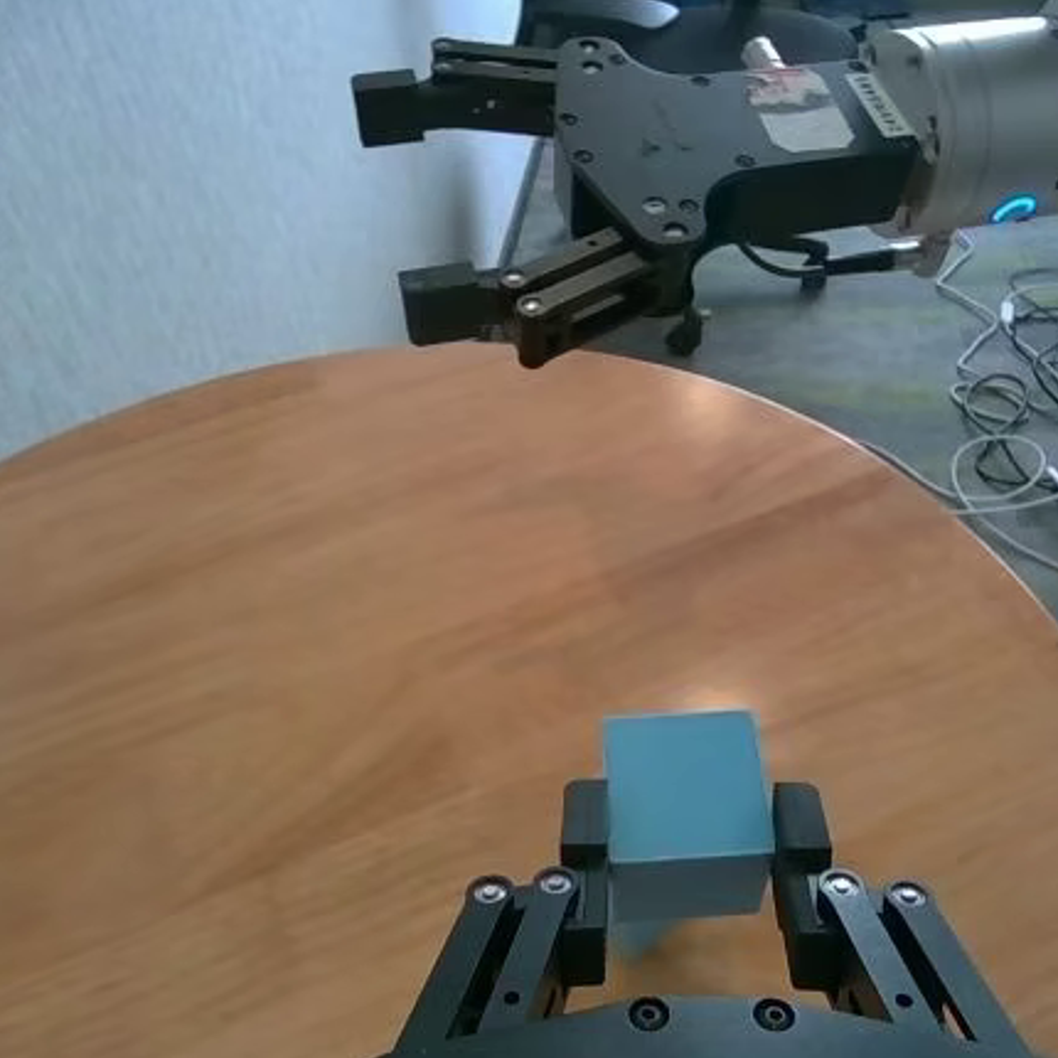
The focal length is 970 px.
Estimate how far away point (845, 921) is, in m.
0.140
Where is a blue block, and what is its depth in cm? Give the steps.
Location: (687, 788)
Edges: (684, 713), (693, 917)
Size in pixels = √((693 - 684)² + (917 - 713)²) = 204 px
True size ≈ 3.9 cm
Depth = focal length × true size / size in pixels = 970 × 3.9 / 204 = 18.5 cm
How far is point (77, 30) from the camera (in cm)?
66.4
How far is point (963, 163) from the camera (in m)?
0.265
